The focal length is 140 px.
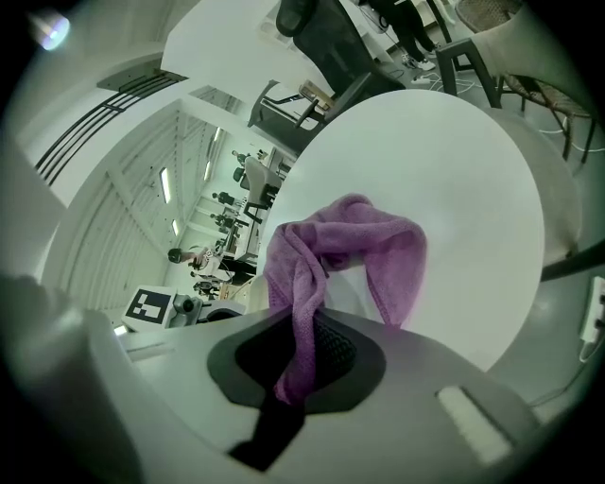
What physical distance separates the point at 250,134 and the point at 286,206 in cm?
265.3

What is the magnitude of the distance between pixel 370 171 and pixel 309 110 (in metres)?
0.983

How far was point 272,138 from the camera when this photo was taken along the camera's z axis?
2.200 metres

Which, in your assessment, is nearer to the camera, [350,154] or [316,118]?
[350,154]

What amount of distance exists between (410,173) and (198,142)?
17.240 feet

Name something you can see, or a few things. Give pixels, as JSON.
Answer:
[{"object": "purple cloth", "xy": [346, 250]}]

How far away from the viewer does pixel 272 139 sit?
2212 mm

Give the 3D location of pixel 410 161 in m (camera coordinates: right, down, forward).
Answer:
(0.109, -0.078, 0.113)

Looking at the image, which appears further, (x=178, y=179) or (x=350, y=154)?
(x=178, y=179)

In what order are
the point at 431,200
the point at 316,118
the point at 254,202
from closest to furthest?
the point at 431,200
the point at 316,118
the point at 254,202

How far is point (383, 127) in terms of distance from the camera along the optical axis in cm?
14.9

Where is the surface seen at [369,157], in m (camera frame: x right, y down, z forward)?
(0.088, -0.106, 0.163)

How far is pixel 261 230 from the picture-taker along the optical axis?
4.153 ft

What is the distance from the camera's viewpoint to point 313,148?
0.317m

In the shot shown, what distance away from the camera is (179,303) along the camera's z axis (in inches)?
5.74

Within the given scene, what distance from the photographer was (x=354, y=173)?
0.180 m

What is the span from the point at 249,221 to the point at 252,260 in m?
0.472

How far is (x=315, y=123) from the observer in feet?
5.267
